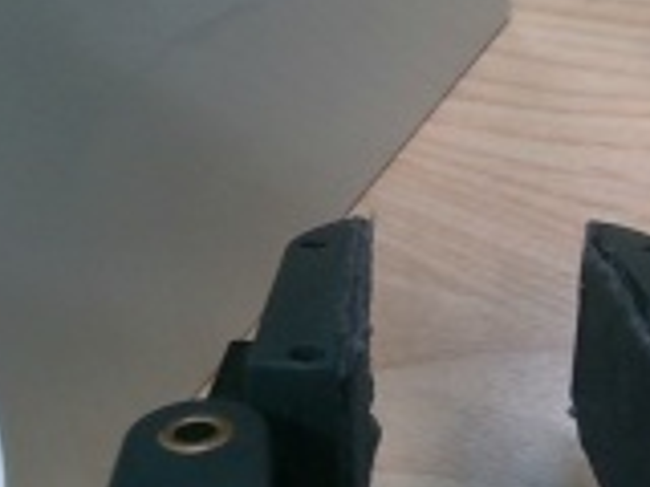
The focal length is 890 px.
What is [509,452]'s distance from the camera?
0.12m

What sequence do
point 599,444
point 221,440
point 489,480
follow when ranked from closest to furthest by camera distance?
point 221,440 < point 599,444 < point 489,480

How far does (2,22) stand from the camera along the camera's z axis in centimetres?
8.0

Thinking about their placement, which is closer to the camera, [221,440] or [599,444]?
[221,440]

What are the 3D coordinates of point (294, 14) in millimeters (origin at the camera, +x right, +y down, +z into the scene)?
(-4, -28, 111)

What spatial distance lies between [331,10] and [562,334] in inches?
2.25

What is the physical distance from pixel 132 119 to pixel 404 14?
6.0 centimetres

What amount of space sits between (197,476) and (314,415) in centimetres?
1.2

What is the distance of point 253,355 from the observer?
74 millimetres

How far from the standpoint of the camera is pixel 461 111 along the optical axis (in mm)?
159

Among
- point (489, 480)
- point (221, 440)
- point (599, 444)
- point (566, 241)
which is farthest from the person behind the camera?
point (566, 241)

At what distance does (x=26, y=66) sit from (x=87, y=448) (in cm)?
4.6

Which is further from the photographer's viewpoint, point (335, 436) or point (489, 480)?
point (489, 480)

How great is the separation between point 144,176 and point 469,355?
57 mm

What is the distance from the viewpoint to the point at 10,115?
0.274 feet

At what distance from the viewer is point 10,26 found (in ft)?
0.27

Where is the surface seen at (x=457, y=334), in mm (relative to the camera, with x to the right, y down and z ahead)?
(20, 14, 132)

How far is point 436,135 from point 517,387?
0.05 meters

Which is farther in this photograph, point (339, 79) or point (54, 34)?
point (339, 79)

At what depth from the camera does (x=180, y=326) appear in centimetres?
11.4

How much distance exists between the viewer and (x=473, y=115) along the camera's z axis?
0.16m

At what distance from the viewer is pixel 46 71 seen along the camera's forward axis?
85mm

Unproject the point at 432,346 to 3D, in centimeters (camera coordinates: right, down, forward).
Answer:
(1.6, 1.6, 13.2)
